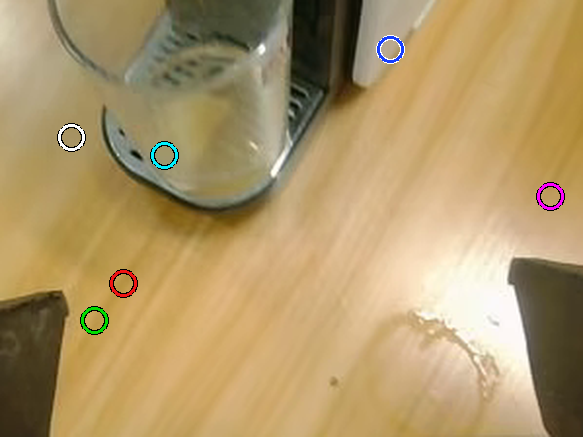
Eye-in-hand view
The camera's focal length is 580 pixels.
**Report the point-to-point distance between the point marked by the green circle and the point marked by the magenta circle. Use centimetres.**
About 22.1 cm.

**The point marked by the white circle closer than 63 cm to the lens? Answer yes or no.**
Yes.

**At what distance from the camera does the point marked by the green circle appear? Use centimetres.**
About 26.1 cm.

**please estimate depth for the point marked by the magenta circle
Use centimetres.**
About 28.2 cm.

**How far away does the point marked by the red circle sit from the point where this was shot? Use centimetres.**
About 26.7 cm.

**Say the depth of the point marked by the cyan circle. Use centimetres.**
About 22.0 cm.

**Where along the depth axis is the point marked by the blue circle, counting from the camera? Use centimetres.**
About 29.0 cm.

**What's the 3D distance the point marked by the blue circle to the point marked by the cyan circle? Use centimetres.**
About 12.8 cm.

